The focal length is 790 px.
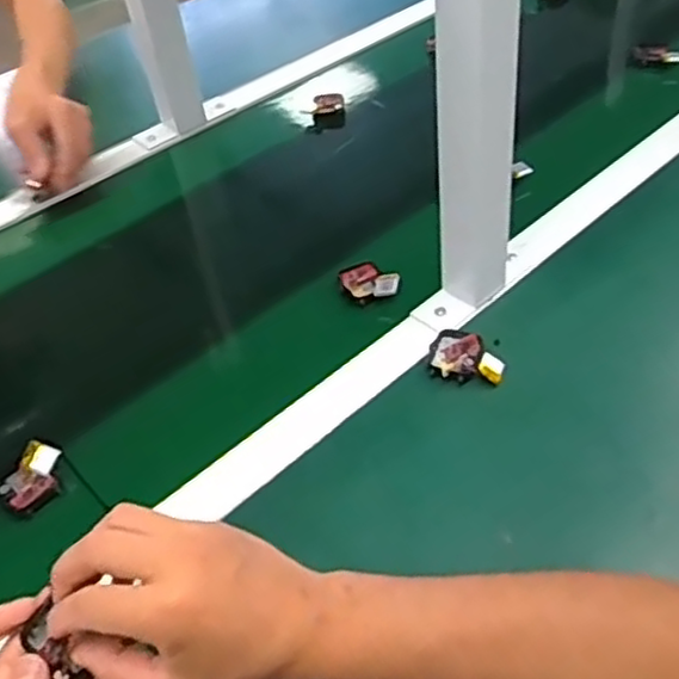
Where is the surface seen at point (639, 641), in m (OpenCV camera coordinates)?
(0.142, 0.143, 0.372)

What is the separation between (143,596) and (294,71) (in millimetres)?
633

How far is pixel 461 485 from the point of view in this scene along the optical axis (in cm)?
51.5

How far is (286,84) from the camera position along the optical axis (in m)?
0.862

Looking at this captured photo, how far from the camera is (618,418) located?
1.759 ft

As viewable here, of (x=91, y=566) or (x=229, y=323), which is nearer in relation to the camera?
(x=91, y=566)

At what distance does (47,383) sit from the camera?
1206 millimetres

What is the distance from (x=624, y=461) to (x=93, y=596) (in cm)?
33.4

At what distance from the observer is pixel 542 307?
0.617m

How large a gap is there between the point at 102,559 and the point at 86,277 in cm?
89.0

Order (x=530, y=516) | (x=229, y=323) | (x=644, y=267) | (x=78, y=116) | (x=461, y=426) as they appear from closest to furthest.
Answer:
(x=530, y=516)
(x=461, y=426)
(x=644, y=267)
(x=78, y=116)
(x=229, y=323)

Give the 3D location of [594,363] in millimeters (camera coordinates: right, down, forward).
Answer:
(189, 18, 572)

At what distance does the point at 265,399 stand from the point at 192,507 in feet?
1.773

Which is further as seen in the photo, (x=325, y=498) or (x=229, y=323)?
(x=229, y=323)

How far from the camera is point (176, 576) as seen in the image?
37.9cm

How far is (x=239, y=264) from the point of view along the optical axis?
1.018m

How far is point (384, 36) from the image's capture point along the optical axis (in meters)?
0.781

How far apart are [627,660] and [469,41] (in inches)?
14.30

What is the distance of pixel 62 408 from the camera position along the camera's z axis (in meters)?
1.217

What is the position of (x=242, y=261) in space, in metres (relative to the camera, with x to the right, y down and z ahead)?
(-0.124, -0.100, 1.016)

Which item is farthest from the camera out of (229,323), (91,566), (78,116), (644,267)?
(229,323)

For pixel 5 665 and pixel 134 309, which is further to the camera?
pixel 134 309

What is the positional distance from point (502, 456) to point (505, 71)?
0.258 meters
